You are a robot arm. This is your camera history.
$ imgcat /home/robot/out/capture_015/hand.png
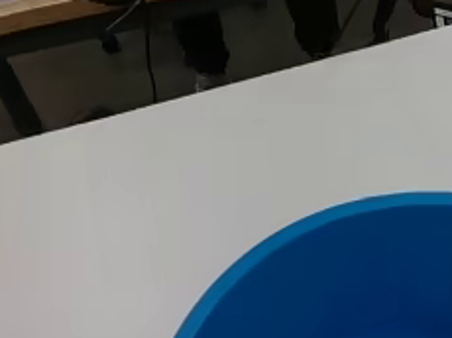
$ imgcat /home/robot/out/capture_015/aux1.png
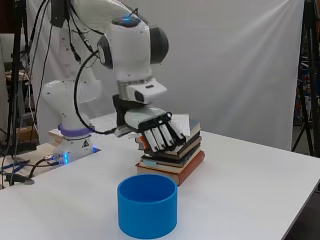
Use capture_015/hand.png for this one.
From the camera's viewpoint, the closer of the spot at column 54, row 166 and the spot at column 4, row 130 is the spot at column 54, row 166.
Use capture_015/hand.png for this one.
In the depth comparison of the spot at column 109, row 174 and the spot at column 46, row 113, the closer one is the spot at column 109, row 174.
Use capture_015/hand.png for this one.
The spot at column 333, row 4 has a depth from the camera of 1.53 m.
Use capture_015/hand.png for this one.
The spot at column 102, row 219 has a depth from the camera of 0.39 m.
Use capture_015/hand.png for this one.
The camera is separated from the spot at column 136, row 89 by 2.10 m.
